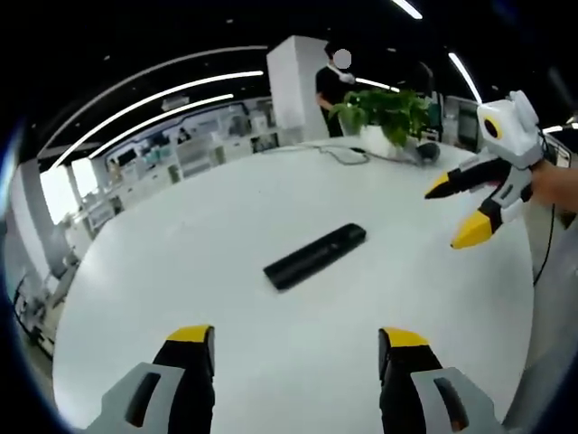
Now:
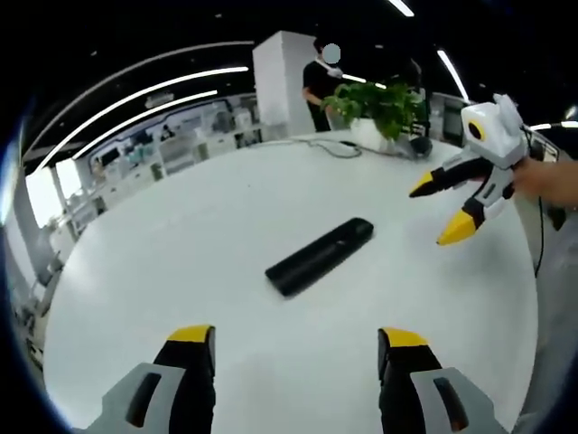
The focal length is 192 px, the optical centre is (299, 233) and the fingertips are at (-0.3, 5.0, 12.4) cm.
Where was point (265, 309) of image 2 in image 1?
[263, 307]
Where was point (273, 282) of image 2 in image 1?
[271, 279]
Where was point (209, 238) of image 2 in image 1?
[218, 239]
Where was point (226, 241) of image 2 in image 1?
[233, 242]
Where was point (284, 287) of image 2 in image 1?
[282, 284]
